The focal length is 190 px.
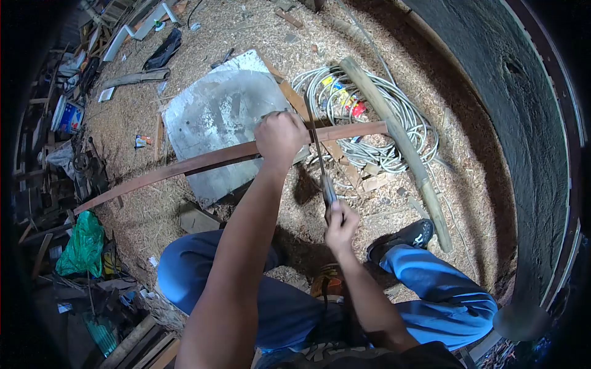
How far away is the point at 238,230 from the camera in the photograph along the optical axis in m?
0.238

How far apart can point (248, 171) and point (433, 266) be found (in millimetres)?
549

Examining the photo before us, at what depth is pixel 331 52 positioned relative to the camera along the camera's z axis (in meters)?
0.544

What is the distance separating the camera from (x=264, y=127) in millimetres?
358

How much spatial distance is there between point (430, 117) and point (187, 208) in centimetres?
94.4

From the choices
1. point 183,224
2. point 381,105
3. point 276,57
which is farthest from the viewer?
point 183,224

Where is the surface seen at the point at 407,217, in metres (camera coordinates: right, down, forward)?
(0.379, 0.100, 0.608)

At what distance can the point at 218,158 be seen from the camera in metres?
0.403

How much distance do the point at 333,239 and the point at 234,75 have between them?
17.76 inches

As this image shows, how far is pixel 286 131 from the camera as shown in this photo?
1.158 feet

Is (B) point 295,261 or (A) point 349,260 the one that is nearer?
(A) point 349,260

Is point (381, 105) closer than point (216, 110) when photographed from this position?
No

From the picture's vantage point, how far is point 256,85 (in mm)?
399

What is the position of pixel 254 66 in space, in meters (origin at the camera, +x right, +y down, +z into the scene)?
(-0.119, -0.310, 0.390)

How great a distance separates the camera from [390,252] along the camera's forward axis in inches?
21.30

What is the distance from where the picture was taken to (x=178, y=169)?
0.396 meters

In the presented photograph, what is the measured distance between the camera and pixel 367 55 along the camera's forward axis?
512 millimetres

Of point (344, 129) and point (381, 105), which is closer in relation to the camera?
point (344, 129)

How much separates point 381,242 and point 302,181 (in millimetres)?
354

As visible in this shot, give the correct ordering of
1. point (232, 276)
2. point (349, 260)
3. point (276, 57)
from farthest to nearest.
point (276, 57)
point (349, 260)
point (232, 276)

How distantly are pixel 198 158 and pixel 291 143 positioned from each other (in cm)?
22.5

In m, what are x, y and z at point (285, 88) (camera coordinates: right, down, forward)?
(-0.057, -0.339, 0.568)

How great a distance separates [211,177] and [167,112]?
0.781 feet
